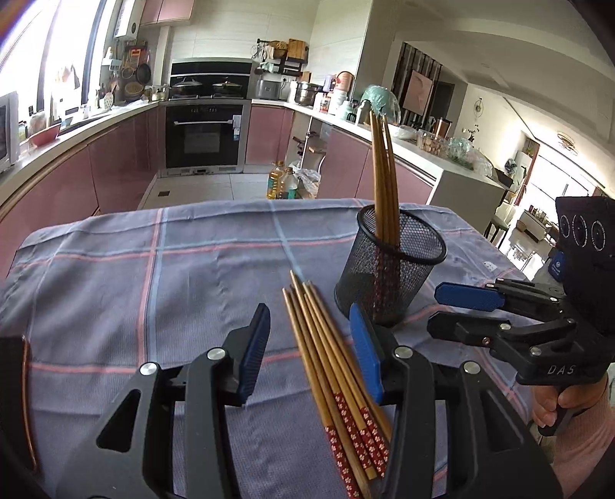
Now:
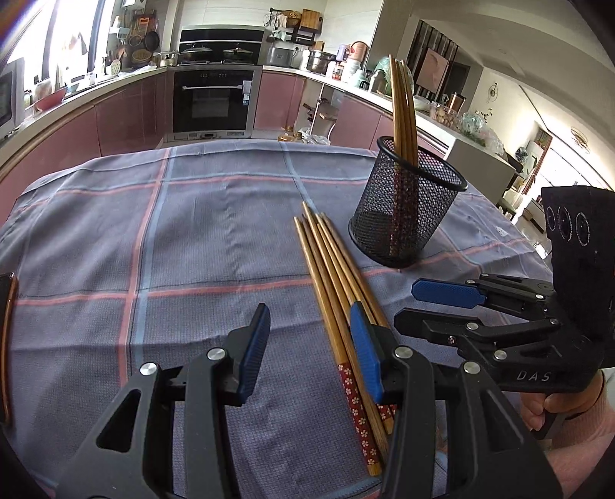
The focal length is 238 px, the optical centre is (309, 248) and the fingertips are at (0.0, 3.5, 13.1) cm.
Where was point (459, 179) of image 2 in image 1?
[440, 246]
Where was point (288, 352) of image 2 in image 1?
[281, 419]
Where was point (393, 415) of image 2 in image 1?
[373, 465]
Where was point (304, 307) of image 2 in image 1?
[294, 378]
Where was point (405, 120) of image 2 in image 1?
[387, 187]
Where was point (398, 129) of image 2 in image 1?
[379, 197]
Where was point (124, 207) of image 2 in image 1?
[124, 277]
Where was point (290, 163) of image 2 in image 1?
[278, 224]
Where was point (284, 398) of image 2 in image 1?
[280, 455]
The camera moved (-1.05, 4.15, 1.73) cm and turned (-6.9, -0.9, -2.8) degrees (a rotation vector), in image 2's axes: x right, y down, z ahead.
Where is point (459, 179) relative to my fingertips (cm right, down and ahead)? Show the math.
Match in image 1: (440, 246)
Lens distortion: too large to triangulate
Depth: about 18.1 cm
Right of the camera: about 13.9 cm
Down from the camera: about -6.4 cm
Offset = (right, down, depth) - fingertips = (13.9, -6.4, 18.1) - (0.0, 3.5, 13.1) = (13.9, -9.9, 5.0) cm
If I closed now, would that point be between the fingertips? no
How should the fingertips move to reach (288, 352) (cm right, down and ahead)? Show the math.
Match in image 1: (281, 419)
Lens distortion: too large to triangulate
Depth: about 13.8 cm
Right of the camera: about -1.3 cm
Down from the camera: about 6.6 cm
Offset = (right, down, depth) - fingertips = (-1.3, 6.6, 13.8) - (0.0, 3.5, 13.1) = (-1.3, 3.1, 0.7) cm
If I closed now, would that point be between the fingertips? no
